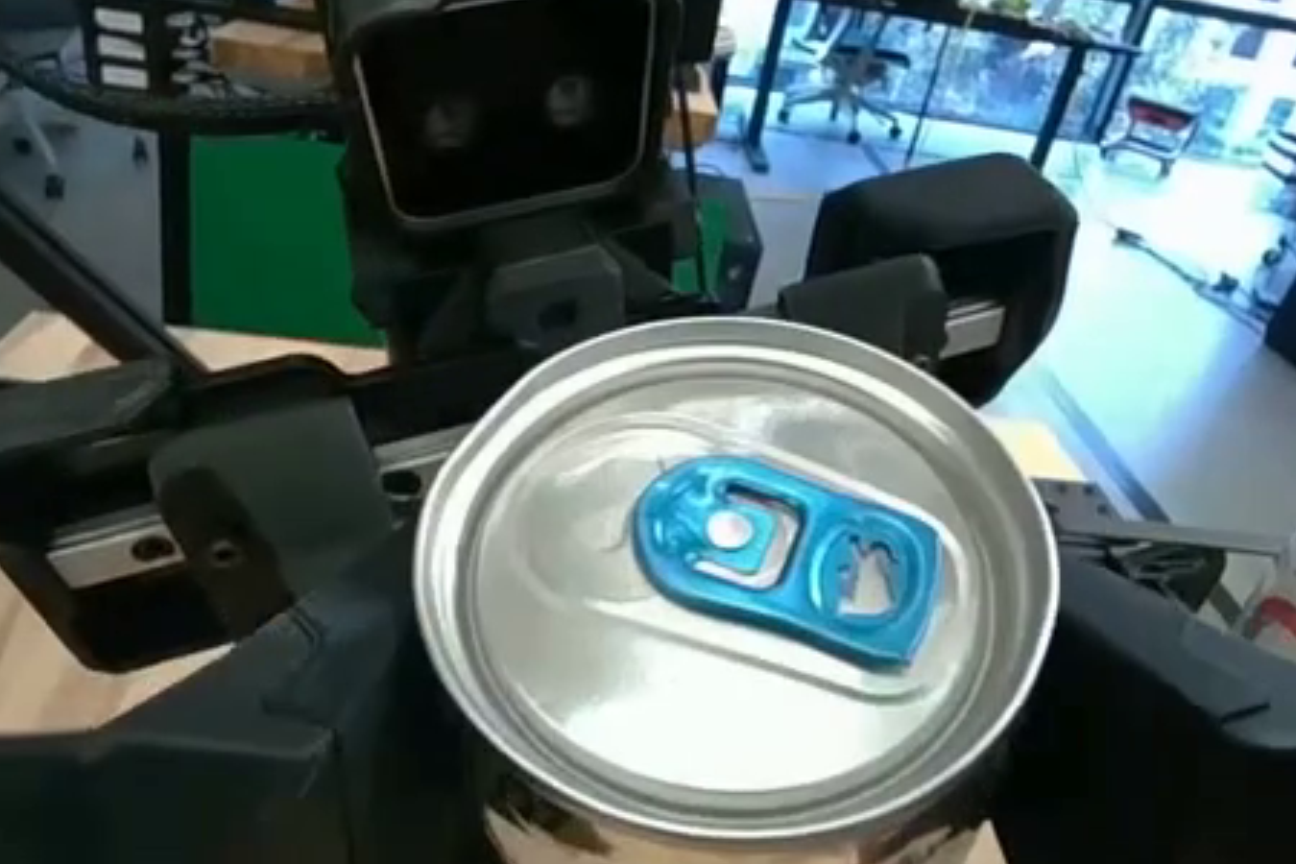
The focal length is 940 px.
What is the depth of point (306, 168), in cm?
146.2
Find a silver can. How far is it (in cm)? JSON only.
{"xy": [738, 540], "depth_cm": 7.5}
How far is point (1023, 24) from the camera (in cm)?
385.6
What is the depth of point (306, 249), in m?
1.50
